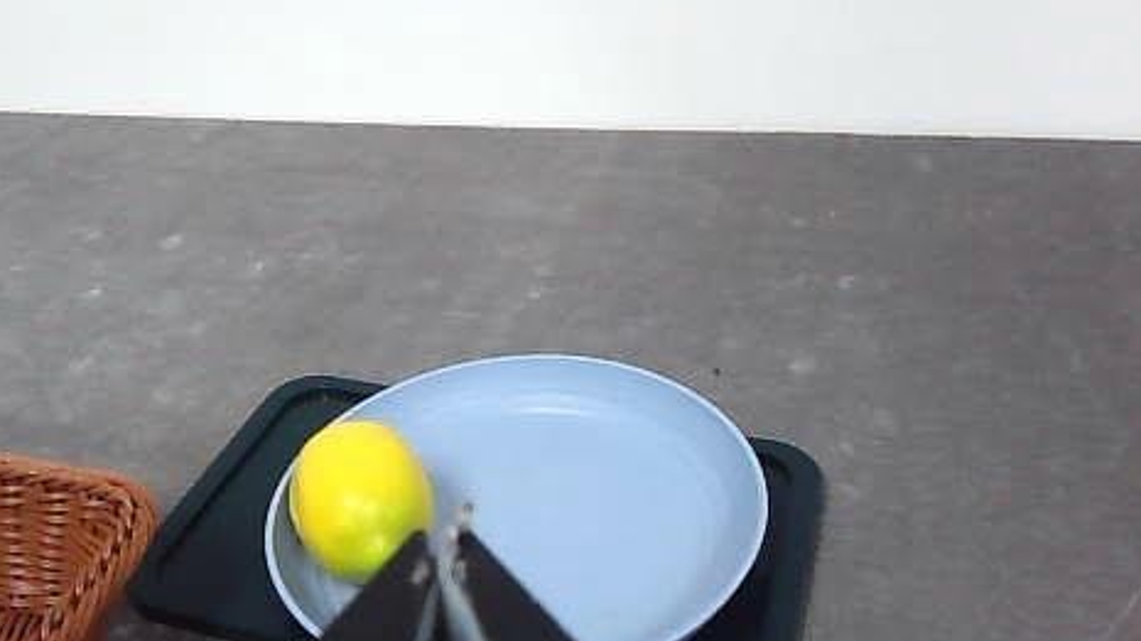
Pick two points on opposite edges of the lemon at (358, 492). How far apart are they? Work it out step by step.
Actual span ≈ 5.5 cm
Edge pixels: (302, 541), (409, 448)
Apparent span = √((409 - 302)² + (541 - 448)²) = 142 px
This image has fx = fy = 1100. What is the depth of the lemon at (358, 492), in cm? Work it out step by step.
Depth = focal length · actual span / apparent span = 1100 · 5.5 / 142 = 42.6 cm
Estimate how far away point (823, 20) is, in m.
0.715
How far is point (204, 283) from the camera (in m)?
0.682
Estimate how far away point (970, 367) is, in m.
0.527
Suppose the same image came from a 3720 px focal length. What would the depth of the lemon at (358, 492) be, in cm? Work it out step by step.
Depth = focal length · actual span / apparent span = 3720 · 5.5 / 142 = 144.1 cm
